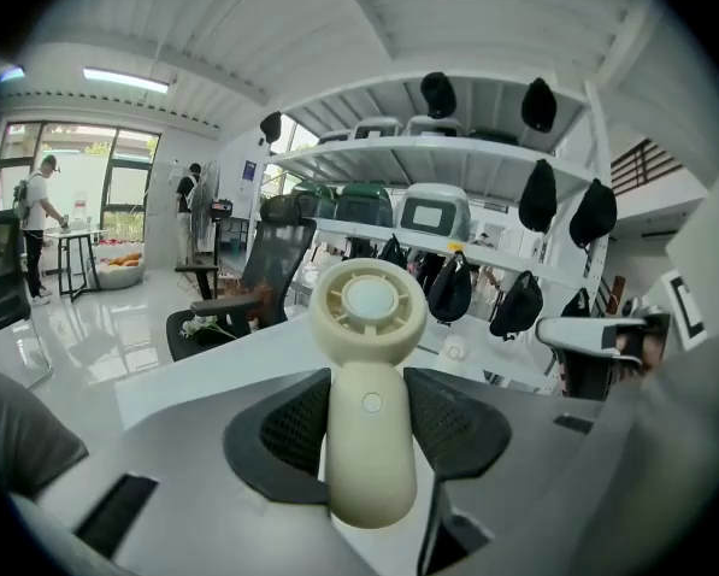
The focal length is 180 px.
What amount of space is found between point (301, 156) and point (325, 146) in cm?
21.8

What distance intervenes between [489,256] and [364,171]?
1.110 metres

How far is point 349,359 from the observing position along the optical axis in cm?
9.8

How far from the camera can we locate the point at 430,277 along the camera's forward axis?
2.654 meters

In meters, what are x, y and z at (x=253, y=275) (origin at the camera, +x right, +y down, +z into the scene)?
(-0.631, -0.073, 0.996)

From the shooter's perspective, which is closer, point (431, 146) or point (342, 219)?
point (431, 146)

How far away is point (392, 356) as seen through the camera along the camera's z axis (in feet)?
0.320

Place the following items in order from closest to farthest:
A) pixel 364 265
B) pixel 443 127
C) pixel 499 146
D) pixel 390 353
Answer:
1. pixel 390 353
2. pixel 364 265
3. pixel 499 146
4. pixel 443 127

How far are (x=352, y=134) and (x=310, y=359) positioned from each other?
1.281 meters

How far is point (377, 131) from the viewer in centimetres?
88.1

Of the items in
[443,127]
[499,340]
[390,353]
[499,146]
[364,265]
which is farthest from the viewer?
[499,340]

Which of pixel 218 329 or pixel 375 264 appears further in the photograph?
pixel 218 329

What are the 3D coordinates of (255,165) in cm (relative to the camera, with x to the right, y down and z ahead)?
(-305.6, -357.0, 430.9)

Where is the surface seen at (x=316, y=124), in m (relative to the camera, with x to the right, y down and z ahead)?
(-0.404, -1.488, 1.297)

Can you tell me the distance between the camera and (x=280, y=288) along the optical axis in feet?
2.815

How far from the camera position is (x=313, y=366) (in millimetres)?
428

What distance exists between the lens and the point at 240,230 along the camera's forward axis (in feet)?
15.125

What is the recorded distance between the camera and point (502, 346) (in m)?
0.797

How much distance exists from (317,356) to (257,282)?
707mm

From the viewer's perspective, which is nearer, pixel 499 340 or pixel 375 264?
pixel 375 264

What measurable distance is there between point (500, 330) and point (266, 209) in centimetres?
134.4

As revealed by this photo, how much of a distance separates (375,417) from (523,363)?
0.991 metres

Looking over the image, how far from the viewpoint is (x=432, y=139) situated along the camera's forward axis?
637 millimetres
